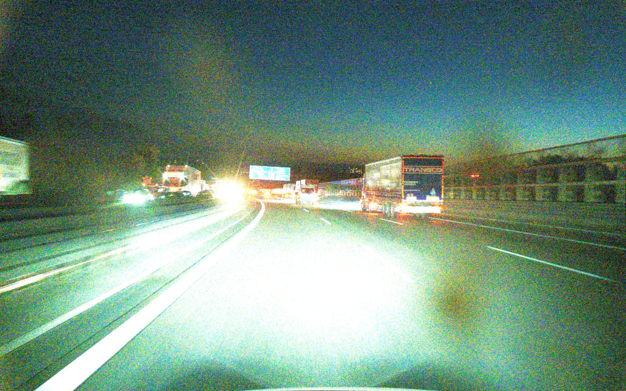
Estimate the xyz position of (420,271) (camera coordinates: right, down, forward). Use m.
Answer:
(2.02, 1.50, 10.44)

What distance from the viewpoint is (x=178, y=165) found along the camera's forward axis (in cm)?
6059

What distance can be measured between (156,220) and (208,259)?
1.45 metres

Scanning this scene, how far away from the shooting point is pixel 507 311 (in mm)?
6987

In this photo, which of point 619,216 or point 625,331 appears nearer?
point 625,331

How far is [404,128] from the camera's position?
30.6m

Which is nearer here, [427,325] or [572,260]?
[427,325]

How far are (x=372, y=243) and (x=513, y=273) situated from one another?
21.3 feet

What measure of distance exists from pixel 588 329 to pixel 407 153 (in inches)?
982

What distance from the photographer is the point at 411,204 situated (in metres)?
31.6

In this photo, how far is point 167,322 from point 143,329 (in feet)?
1.27

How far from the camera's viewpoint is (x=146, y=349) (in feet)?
17.2

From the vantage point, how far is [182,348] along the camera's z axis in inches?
206

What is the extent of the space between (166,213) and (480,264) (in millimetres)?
7610

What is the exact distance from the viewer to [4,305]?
6.19 metres

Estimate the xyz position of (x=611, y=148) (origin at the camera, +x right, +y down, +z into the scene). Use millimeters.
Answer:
(13452, -1903, 24137)

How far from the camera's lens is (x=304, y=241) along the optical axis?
666 inches

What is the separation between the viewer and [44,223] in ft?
21.5

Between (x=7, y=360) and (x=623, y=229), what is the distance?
23.6 m

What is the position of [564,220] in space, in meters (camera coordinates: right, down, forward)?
(12.81, 1.39, 27.38)

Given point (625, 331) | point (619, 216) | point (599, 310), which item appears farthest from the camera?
point (619, 216)

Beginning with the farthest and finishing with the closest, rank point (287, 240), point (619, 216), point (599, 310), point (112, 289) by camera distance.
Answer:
1. point (619, 216)
2. point (287, 240)
3. point (112, 289)
4. point (599, 310)

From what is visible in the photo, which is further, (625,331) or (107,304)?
(107,304)
